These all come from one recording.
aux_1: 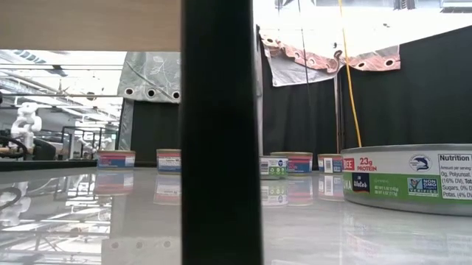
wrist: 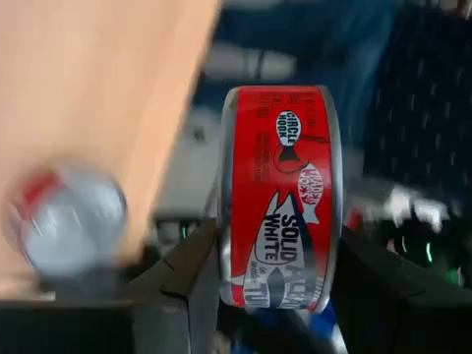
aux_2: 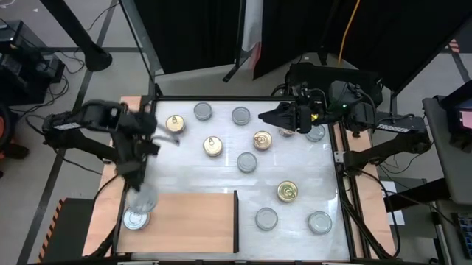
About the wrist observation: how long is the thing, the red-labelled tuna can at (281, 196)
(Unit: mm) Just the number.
68
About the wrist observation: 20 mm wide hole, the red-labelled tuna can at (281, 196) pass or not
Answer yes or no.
No.
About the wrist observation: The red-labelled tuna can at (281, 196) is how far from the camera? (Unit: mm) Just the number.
85
